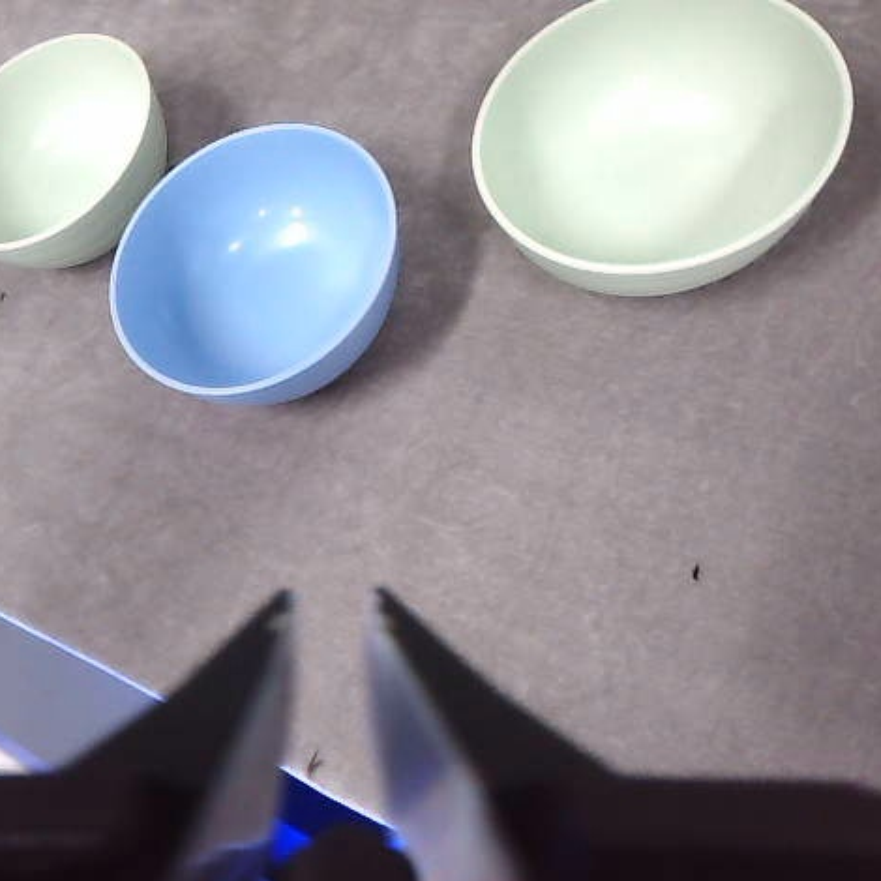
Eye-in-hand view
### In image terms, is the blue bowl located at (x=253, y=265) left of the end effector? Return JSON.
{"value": true}

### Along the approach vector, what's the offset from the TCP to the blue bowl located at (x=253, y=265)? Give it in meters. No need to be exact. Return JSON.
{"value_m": 0.32}

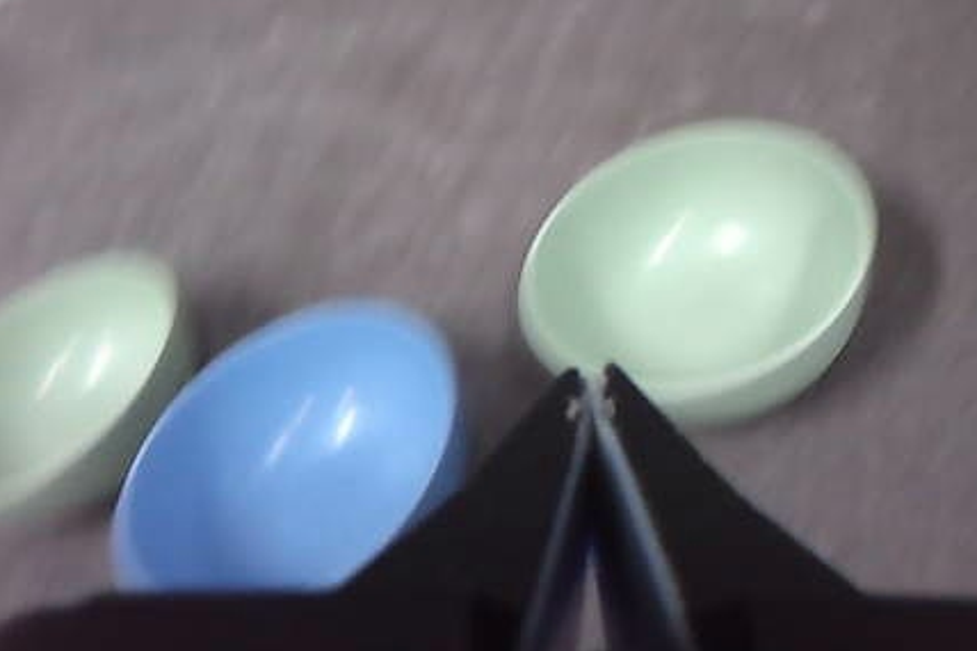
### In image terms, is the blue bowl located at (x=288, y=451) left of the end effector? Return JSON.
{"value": true}

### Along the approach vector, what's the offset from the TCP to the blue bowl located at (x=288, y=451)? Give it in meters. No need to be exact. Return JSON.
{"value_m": 0.25}

